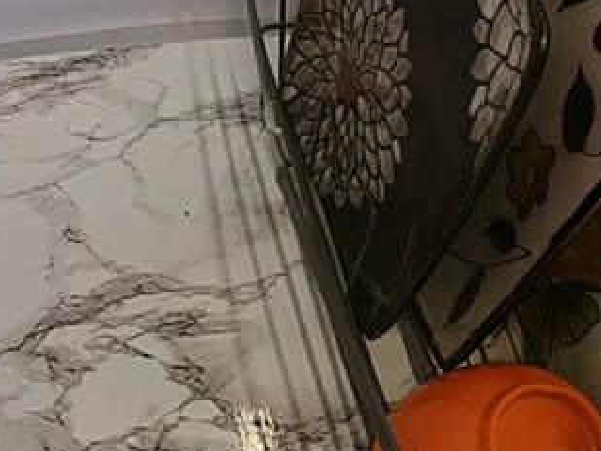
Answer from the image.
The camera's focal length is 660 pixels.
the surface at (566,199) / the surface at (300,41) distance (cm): 18
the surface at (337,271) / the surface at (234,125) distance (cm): 13
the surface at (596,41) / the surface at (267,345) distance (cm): 21
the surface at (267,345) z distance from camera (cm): 32
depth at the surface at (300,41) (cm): 35
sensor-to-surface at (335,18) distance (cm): 31
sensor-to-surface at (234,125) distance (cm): 40
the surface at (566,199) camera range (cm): 22
